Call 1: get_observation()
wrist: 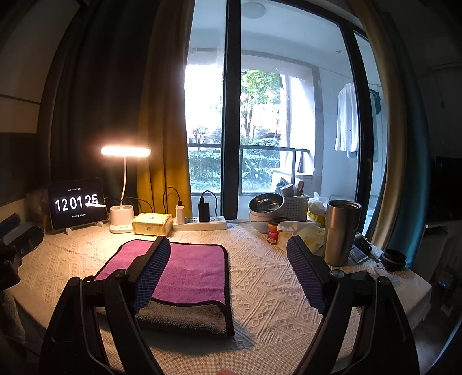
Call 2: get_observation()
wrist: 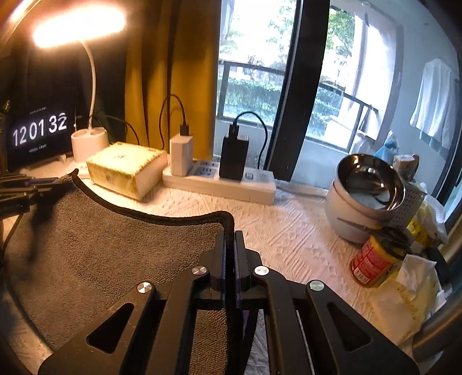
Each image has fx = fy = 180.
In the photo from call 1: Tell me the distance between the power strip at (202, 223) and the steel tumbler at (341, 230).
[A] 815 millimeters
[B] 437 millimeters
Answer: B
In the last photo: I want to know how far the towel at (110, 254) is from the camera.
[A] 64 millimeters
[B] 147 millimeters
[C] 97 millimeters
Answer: B
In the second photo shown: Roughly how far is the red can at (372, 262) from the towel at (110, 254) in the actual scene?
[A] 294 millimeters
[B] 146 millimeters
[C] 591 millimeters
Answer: A
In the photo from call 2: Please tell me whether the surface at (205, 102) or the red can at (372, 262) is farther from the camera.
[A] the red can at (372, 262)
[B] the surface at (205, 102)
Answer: B
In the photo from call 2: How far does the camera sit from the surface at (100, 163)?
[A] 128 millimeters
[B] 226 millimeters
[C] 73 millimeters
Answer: B
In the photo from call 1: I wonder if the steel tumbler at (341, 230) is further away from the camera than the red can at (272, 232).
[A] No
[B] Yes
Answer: A
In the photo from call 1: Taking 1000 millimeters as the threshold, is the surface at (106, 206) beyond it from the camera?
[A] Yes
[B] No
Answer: B
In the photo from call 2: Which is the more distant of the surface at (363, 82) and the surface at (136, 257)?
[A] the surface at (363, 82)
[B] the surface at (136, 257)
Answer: A
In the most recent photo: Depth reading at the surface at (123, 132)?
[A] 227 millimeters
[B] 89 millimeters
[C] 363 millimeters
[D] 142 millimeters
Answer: C
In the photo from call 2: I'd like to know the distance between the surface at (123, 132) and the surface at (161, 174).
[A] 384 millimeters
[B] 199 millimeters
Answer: B
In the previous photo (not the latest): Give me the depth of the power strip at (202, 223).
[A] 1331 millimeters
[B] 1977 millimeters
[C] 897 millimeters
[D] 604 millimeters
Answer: D
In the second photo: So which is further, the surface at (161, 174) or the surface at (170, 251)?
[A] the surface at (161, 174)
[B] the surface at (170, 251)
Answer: A
